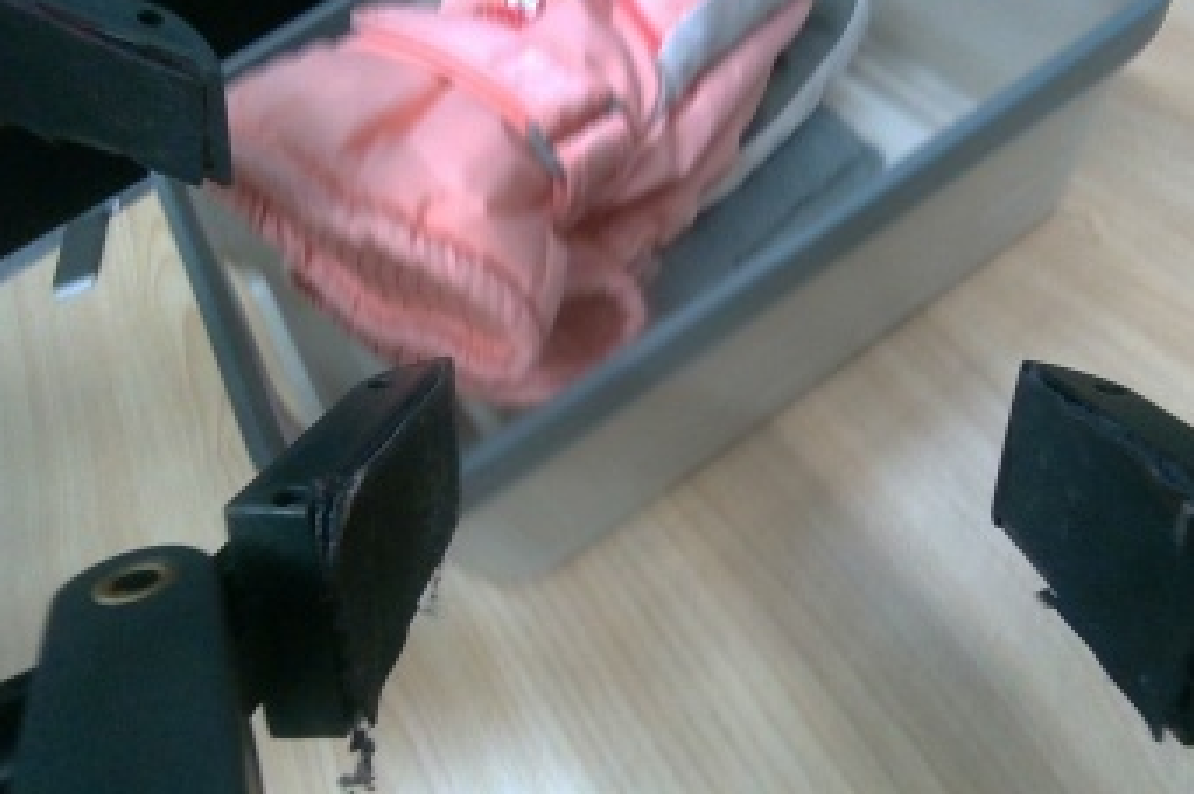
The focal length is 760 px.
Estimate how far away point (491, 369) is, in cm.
16.5
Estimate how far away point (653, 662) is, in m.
0.216
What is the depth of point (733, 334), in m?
0.175
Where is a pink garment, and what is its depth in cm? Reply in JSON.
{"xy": [481, 152], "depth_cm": 15.1}
